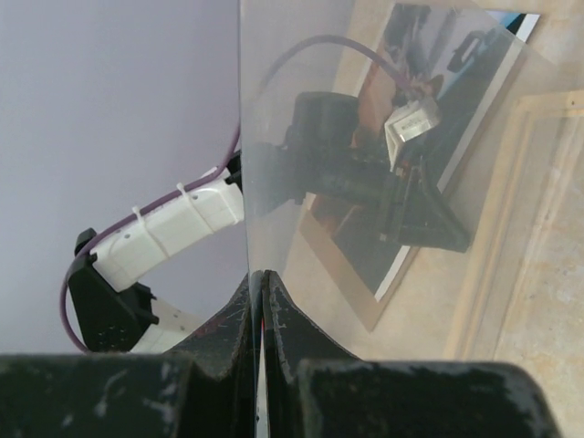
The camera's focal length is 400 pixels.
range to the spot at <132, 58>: 70 cm
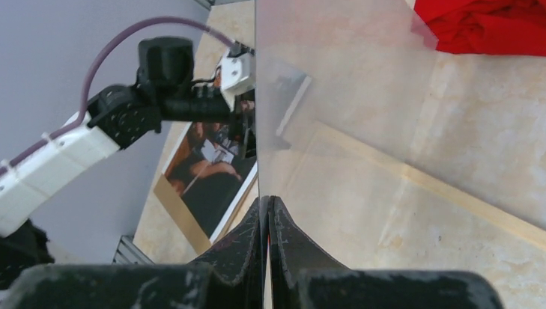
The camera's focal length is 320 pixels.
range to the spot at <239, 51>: 42 cm
